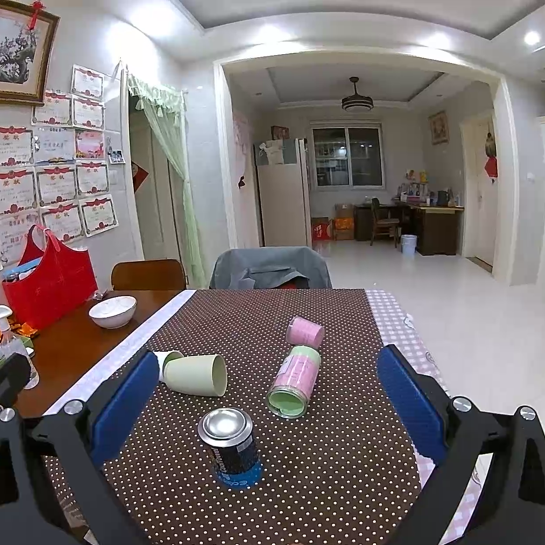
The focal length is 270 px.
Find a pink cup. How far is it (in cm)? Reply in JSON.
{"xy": [305, 331], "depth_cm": 57.9}
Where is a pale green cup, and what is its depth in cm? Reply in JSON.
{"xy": [197, 373], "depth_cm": 43.8}
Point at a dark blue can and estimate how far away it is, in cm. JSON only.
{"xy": [231, 446], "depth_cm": 25.0}
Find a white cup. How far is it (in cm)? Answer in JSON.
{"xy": [168, 358], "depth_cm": 48.7}
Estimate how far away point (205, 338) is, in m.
0.671
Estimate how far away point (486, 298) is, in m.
2.077
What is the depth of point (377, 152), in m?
4.471
